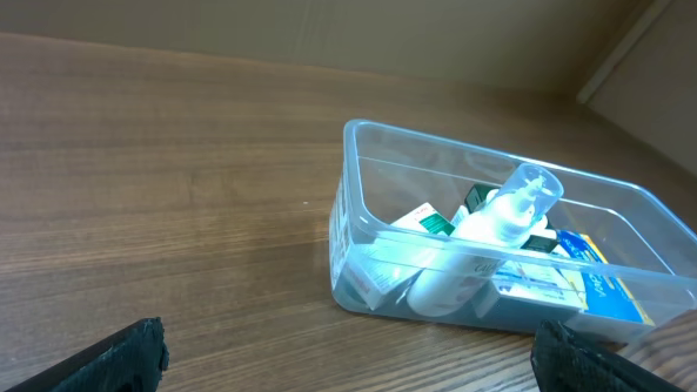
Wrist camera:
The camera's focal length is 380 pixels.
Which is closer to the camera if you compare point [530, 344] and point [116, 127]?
point [530, 344]
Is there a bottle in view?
yes
